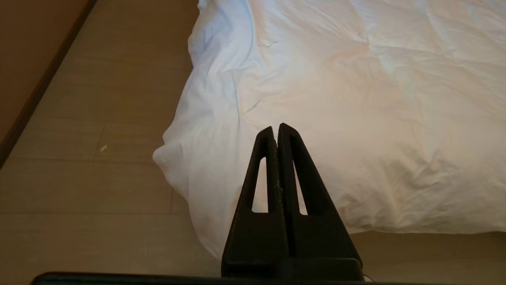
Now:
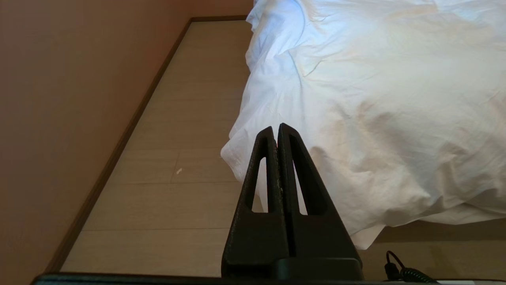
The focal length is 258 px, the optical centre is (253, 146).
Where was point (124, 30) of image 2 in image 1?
out of view
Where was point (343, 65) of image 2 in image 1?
[279, 109]
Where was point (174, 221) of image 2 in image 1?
[97, 204]
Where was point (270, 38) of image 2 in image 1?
[216, 43]
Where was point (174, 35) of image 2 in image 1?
out of view
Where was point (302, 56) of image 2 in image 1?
[244, 87]
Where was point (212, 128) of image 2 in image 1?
[145, 100]
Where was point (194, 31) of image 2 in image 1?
out of view
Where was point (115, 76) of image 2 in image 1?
[19, 23]
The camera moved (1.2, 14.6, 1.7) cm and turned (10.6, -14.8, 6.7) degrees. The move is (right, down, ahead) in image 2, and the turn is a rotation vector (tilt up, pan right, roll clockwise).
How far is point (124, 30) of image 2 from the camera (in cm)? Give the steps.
In image 1: out of view, so can't triangulate
Estimated depth ≈ 119.6 cm
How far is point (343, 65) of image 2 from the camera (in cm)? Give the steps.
In image 1: (279, 109)
Lens distortion: small
With the camera's turn undone = (279, 109) rotated by (-10.6, 14.8, -6.7) degrees = (347, 149)
Disparity in y = 149 − 65 = 84 px
Pixels from centre = 149 − 146 = 3 px
Depth = (focal length × move down − pixels from centre × move ahead) ÷ disparity = (258 × 14.6 − 3 × 1.7) ÷ 84 = (3766.8 − 5.1) ÷ 84 = 3761.7 ÷ 84 = 44.8 cm
